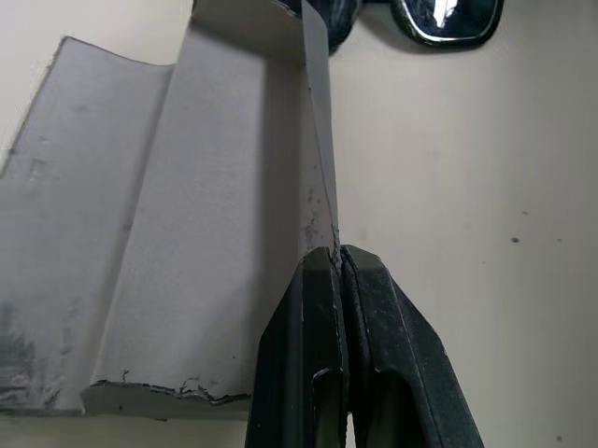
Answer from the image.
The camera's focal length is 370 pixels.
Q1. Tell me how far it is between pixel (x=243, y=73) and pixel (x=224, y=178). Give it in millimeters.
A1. That's roughly 48mm.

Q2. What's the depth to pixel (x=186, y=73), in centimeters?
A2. Roughly 13.5cm from the viewpoint.

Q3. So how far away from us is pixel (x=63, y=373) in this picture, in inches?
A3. 3.6in, roughly.

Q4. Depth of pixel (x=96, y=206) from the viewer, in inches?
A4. That's 4.5in.

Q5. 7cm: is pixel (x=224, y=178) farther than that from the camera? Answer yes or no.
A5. yes

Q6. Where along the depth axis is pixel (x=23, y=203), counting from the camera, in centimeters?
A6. Maybe 10.9cm.

